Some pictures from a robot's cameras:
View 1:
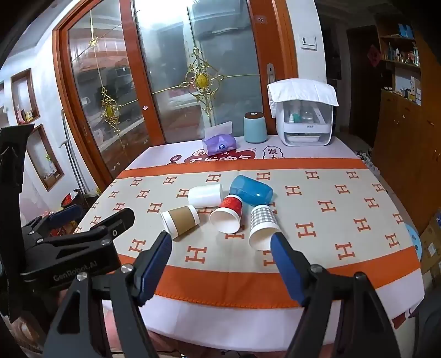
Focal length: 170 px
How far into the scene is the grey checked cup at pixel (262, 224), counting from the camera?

31.9cm

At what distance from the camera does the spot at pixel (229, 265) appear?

32.9cm

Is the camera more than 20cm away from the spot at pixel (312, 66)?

yes

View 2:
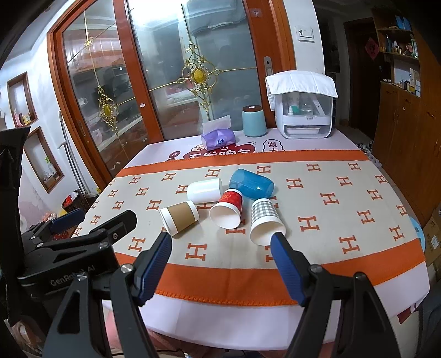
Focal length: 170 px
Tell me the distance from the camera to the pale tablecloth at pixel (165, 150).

82.7cm

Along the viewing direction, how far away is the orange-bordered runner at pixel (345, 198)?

37.4cm

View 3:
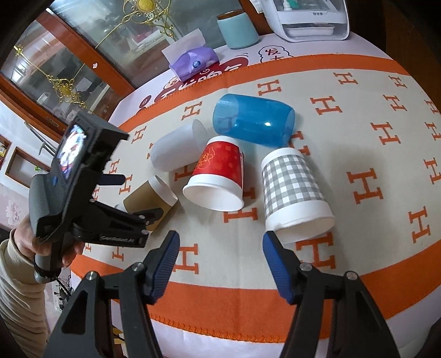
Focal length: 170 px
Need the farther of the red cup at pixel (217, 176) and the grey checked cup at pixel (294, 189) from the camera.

the red cup

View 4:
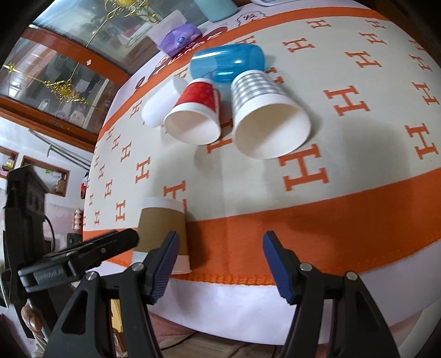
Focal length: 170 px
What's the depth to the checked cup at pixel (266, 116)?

14.3cm

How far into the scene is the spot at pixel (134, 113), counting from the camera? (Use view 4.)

40.1cm

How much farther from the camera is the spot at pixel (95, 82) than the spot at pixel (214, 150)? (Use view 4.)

88.5cm

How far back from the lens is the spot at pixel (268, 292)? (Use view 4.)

14.3cm

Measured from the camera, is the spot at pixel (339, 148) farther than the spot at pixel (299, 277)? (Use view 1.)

yes

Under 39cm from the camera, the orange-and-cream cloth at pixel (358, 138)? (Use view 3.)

yes

